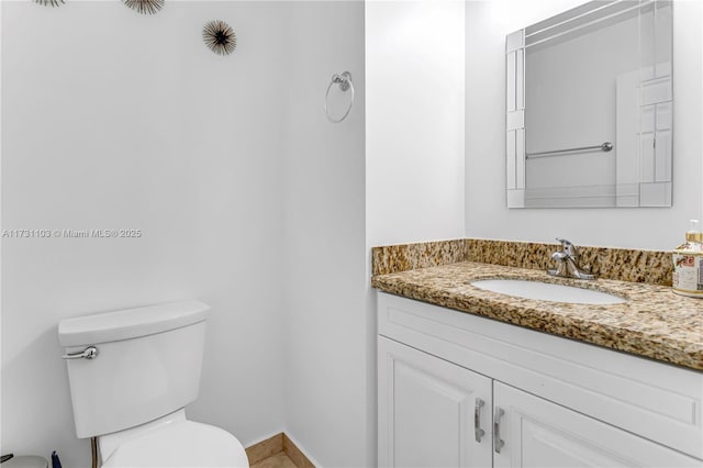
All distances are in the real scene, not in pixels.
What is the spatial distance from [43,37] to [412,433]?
1.70 meters

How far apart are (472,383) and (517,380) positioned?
129 millimetres

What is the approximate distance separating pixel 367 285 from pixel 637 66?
107 cm

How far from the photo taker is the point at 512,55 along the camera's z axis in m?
1.40

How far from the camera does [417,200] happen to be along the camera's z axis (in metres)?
1.40

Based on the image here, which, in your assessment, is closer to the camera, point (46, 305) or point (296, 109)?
point (46, 305)

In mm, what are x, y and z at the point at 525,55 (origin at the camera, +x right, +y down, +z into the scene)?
(654, -670, 1364)

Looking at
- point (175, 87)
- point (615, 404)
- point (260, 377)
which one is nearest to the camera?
point (615, 404)

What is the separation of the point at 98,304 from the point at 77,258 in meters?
0.17

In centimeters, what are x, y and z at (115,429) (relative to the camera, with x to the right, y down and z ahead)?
(-73, 61, 113)

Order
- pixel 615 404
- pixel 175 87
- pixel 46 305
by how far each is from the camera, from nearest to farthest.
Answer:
pixel 615 404, pixel 46 305, pixel 175 87

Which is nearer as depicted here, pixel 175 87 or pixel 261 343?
pixel 175 87

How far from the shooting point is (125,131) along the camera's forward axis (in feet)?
4.25

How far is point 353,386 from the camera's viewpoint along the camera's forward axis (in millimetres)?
1316

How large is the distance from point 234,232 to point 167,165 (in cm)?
36

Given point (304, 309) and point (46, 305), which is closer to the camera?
point (46, 305)

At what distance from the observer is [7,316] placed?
3.68 ft

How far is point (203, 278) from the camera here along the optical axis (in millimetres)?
1480

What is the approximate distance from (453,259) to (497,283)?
0.93 feet

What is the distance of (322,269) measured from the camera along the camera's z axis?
57.0 inches

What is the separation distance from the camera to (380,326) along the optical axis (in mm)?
1235

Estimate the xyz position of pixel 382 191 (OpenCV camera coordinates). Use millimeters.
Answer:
(110, -149, 1280)

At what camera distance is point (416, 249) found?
1.38 meters
